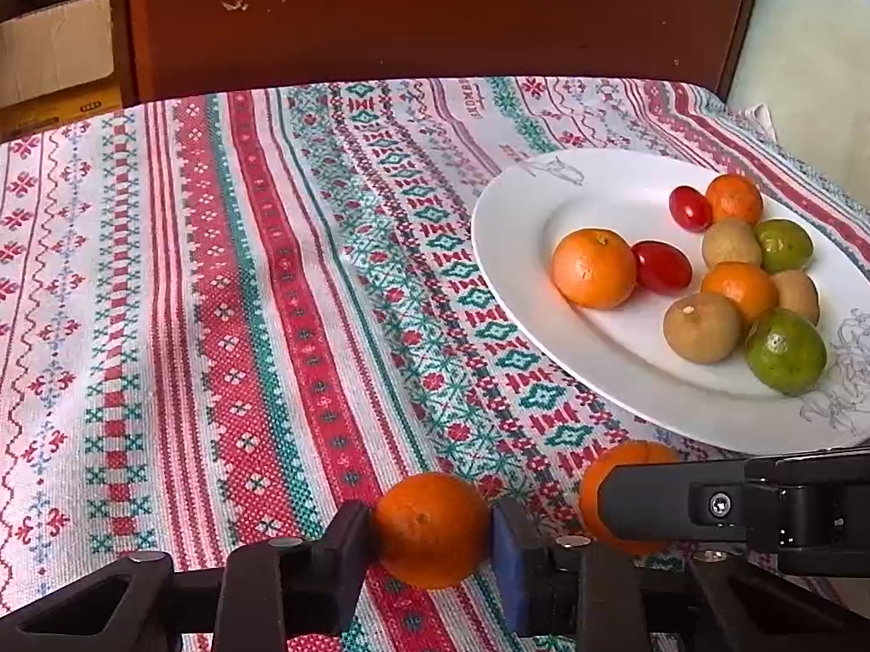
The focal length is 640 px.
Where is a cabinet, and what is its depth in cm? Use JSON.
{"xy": [434, 4], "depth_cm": 34.3}
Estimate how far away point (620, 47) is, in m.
0.399
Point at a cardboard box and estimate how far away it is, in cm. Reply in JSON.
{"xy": [42, 57], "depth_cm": 37.5}
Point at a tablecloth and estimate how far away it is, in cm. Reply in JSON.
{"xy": [110, 320], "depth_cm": 21.5}
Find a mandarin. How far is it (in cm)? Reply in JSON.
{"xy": [431, 527], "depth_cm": 14.1}
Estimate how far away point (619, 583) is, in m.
0.089
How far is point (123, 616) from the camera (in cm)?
7.5
